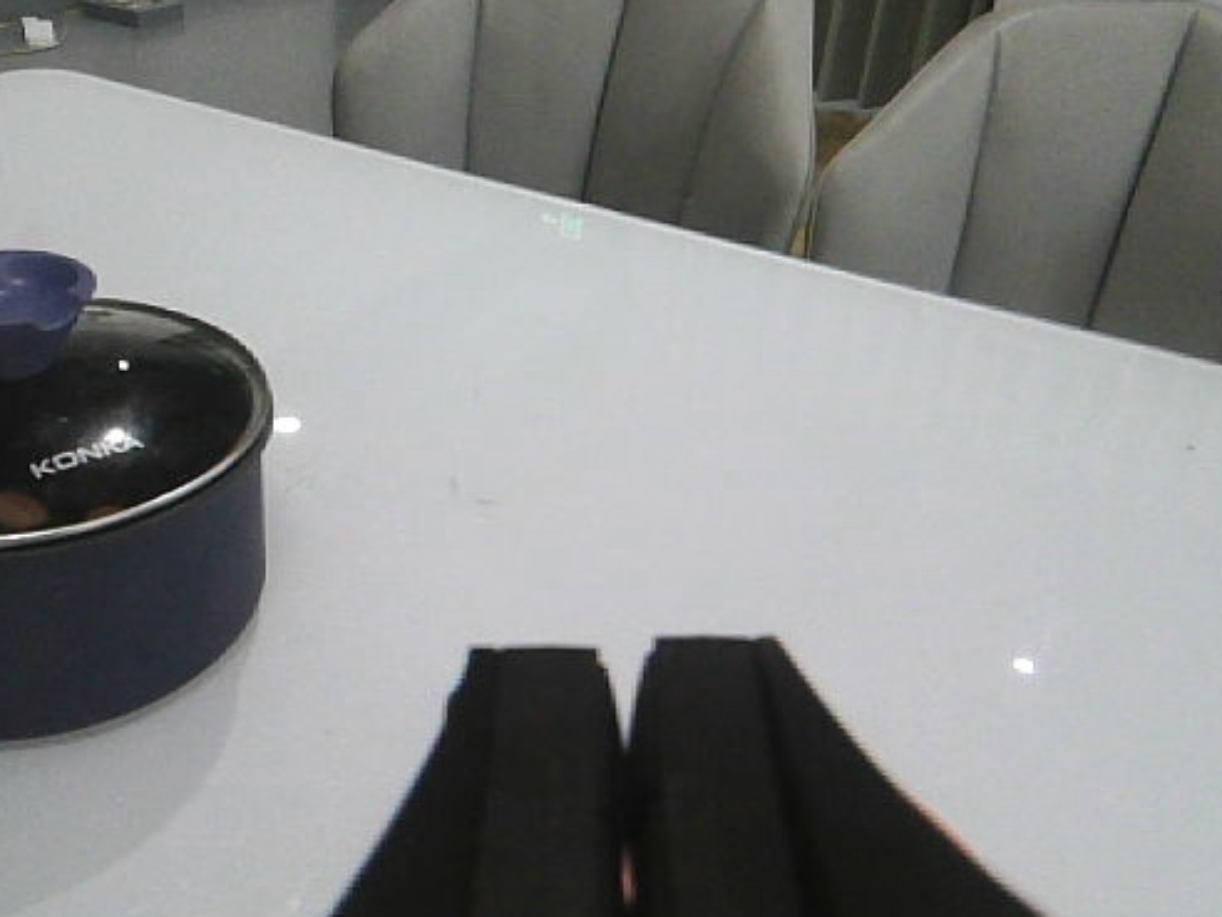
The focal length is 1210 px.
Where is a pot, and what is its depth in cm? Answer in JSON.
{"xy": [38, 552], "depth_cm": 36.7}
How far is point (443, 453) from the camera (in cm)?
60.0
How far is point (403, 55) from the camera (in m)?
1.159
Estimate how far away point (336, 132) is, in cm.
118.5
